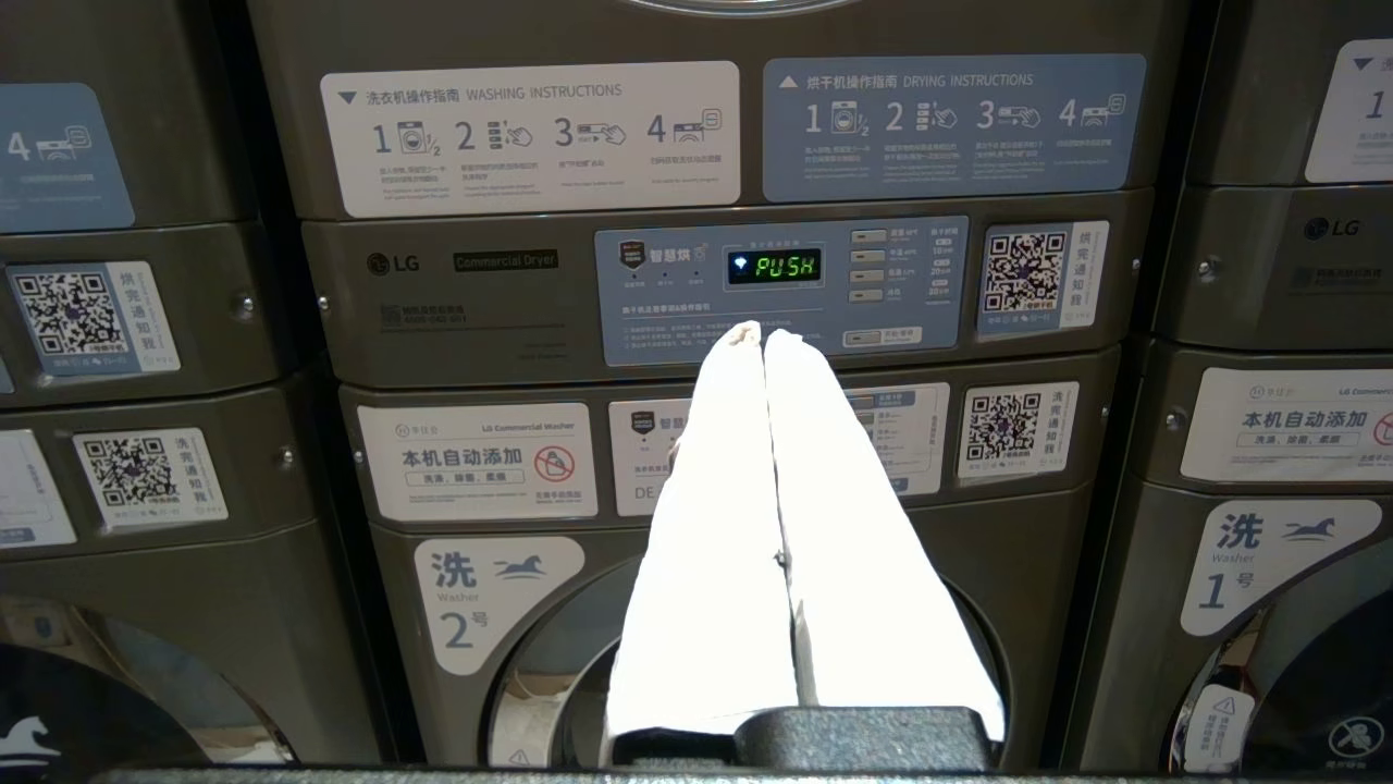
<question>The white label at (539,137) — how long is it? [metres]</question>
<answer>About 0.278 m.</answer>
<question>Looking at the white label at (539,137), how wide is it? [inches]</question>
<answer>About 3.7 in.</answer>
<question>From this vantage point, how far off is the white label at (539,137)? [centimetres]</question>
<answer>About 49.0 cm.</answer>
